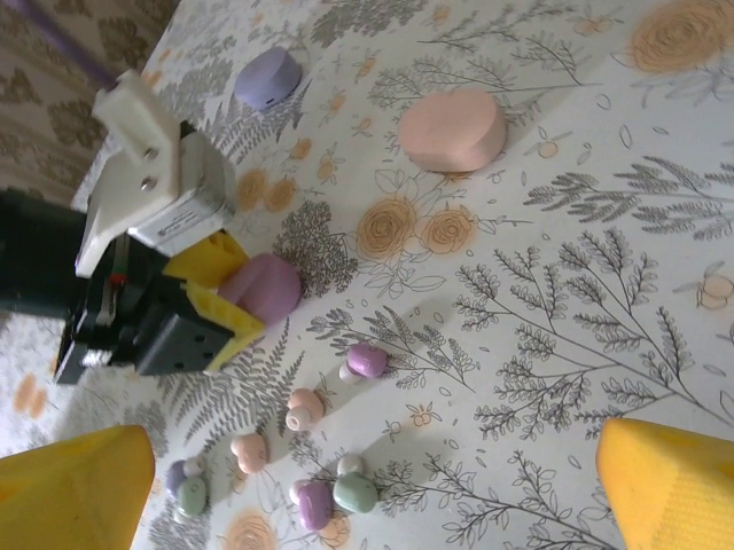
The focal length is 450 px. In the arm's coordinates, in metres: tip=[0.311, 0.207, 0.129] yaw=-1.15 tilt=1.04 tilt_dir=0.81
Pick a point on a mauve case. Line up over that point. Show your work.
Mauve case: pixel (270, 288)
Spot straight below the gripper: (528, 473)
Offset right in the picture: about -0.128 m
Offset up in the picture: about 0.108 m
Picture right, in the arm's axes = (cos(yaw), sin(yaw)) = (cos(-1.15), sin(-1.15)) = (0.408, -0.913)
Picture up, in the arm's axes = (-sin(yaw), cos(yaw)) = (0.913, 0.408)
Move = offset right * picture right + offset up * picture up = -0.128 * (0.408, -0.913) + 0.108 * (0.913, 0.408) = (0.046, 0.161) m
Goal = tip + move = (0.311, 0.207) + (0.046, 0.161) = (0.357, 0.368) m
Distance to move = sqrt(0.046^2 + 0.161^2) = 0.167 m
Lined up already (within 0.02 m)? 0.167 >= 0.02, so no
